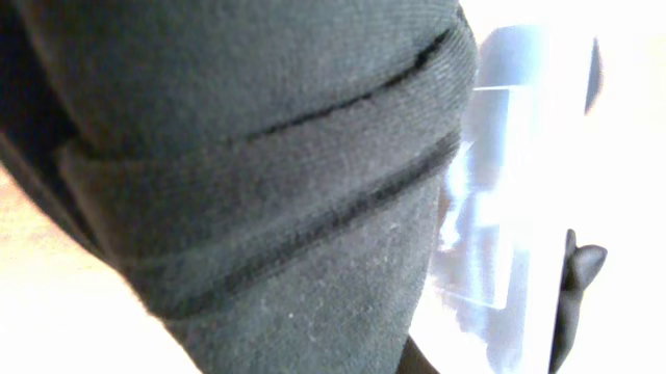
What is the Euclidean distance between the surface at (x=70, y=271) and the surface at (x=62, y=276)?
0.004 m
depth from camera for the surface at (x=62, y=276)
0.167 m
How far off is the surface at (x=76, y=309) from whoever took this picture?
0.171 m
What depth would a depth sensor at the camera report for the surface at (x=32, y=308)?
0.160 m
